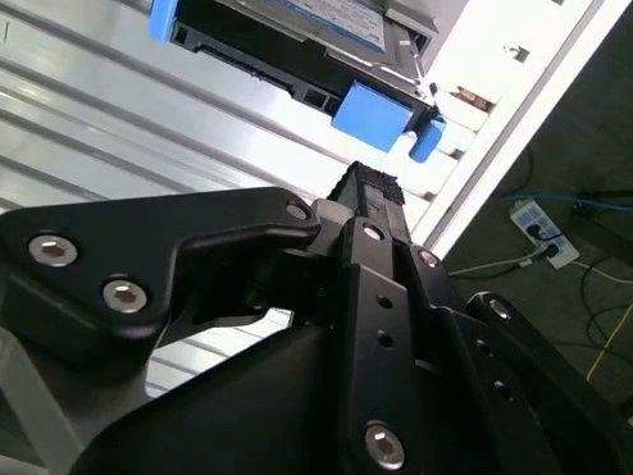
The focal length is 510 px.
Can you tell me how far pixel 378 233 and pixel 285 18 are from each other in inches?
4.21

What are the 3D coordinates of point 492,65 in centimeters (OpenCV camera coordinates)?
(11.8, -11.5, 33.0)

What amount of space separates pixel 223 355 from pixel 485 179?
296 mm

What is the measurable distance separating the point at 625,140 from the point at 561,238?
11.53 inches

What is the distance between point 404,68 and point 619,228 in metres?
1.320

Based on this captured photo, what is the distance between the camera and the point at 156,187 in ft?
1.321

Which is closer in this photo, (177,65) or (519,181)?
(177,65)

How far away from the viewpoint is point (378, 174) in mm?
171

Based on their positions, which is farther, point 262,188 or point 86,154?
point 86,154

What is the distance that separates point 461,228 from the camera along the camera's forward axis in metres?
0.398

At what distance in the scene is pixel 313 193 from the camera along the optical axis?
396 millimetres

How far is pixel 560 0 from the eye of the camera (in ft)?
1.000

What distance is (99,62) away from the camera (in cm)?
34.8

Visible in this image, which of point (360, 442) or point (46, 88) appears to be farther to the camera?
point (46, 88)

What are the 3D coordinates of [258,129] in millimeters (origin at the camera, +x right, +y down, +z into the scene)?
(-42, -78, 369)

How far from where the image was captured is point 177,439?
6.3 centimetres

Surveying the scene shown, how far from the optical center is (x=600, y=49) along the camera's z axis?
1075mm
